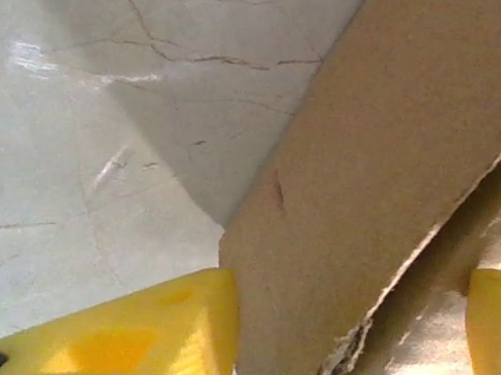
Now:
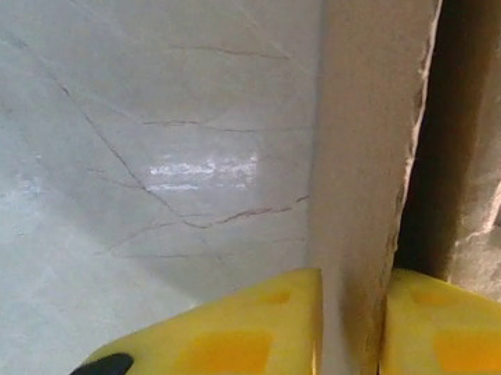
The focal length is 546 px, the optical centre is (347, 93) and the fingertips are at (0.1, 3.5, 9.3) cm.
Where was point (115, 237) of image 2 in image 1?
[67, 38]
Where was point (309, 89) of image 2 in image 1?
out of view
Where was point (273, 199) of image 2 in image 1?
[255, 53]
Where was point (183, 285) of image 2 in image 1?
[123, 120]
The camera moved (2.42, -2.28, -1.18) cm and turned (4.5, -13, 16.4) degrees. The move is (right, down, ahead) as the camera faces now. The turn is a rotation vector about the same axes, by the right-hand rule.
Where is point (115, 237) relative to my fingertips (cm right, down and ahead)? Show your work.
In image 1: (67, 38)
Lens distortion: small
With the camera's turn undone = (67, 38) rotated by (-4.5, 13, -16.4) degrees = (210, 141)
Disparity in y = 141 - 237 = -96 px
Pixels from centre = 141 - 93 = 48 px
Depth = (focal length * move down - pixels from centre * move ahead) / disparity = (546 * (-2.28) - 48 * (-1.18)) / (-96) = (-1244.88 - (-56.64)) / (-96) = -1188.24 / (-96) = 12.4 cm
Right of the camera = (x - centre x) * depth / focal length = (115 - 347) * 12.4 / 546 = -5.3 cm
Down from the camera = (y - centre y) * depth / focal length = (237 - 93) * 12.4 / 546 = 3.3 cm
Offset = (right, down, depth) - fingertips = (-5.3, 3.3, 12.4) - (0.1, 3.5, 9.3) = (-5.4, -0.2, 3.1) cm
Between the fingers? no
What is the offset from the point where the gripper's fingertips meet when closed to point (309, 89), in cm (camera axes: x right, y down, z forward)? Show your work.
In image 1: out of view, so can't triangulate
Depth ~ 12.2 cm
Right of the camera = (x - centre x) * depth / focal length = (309 - 347) * 12.2 / 546 = -0.8 cm
Down from the camera = (y - centre y) * depth / focal length = (89 - 93) * 12.2 / 546 = -0.1 cm
Offset = (right, down, depth) - fingertips = (-0.8, -0.1, 12.2) - (0.1, 3.5, 9.3) = (-0.9, -3.6, 2.9) cm
Between the fingers? no
